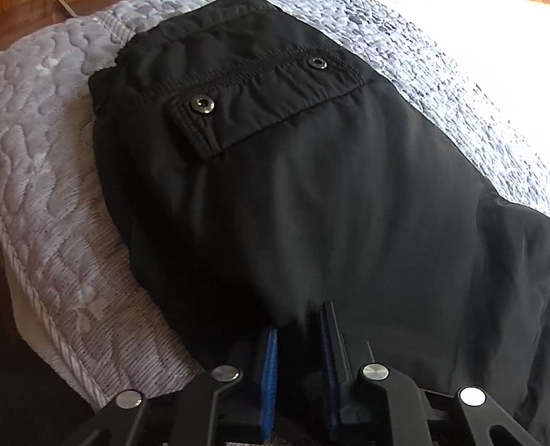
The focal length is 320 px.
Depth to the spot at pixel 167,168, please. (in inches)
5.3 in

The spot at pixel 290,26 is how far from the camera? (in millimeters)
194 mm

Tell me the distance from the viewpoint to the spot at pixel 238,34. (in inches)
7.0 in

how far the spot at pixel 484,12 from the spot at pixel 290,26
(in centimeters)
188.1 cm

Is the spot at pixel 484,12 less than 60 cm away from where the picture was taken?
nope

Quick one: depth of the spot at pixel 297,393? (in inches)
4.6 in

